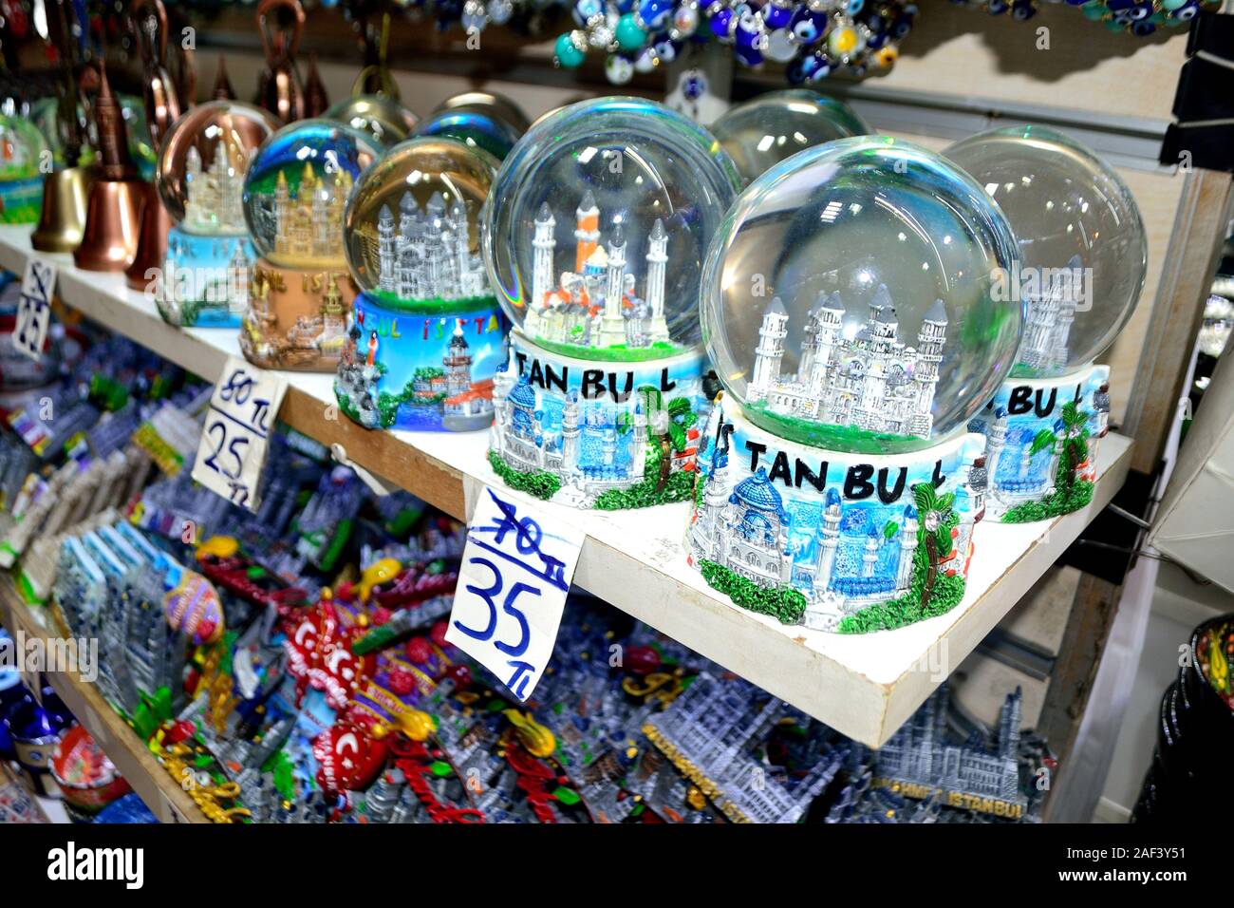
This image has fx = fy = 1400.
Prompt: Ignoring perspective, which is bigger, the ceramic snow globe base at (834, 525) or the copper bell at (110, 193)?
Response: the copper bell

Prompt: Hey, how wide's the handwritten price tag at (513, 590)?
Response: about 3.0 centimetres

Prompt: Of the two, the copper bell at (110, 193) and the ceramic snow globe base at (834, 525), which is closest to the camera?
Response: the ceramic snow globe base

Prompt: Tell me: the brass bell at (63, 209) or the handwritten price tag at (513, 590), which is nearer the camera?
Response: the handwritten price tag

